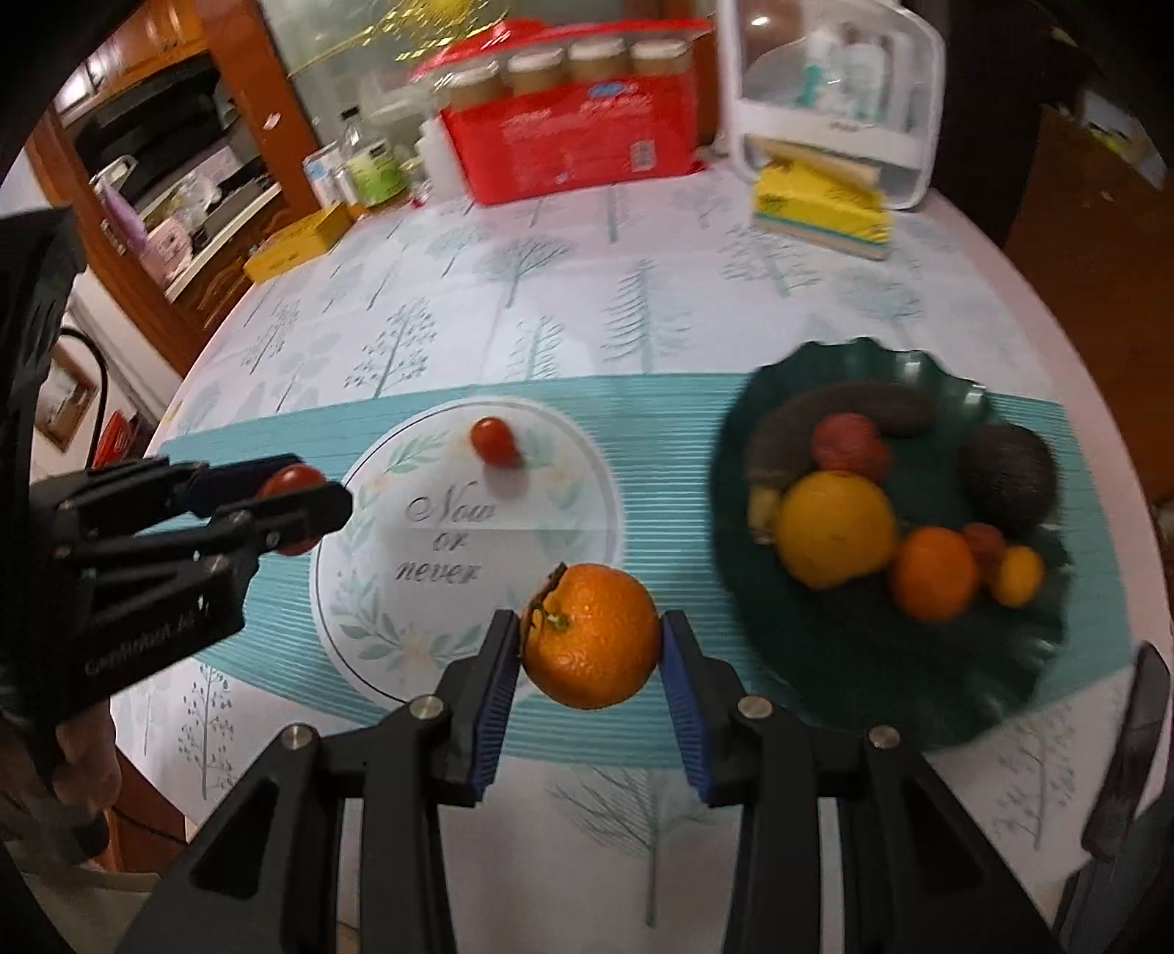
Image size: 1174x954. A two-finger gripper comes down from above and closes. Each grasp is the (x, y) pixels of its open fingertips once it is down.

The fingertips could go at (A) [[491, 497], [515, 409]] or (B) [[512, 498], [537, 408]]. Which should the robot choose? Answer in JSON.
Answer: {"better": "A", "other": "slips"}

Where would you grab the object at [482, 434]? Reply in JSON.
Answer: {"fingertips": [[464, 470], [531, 432]]}

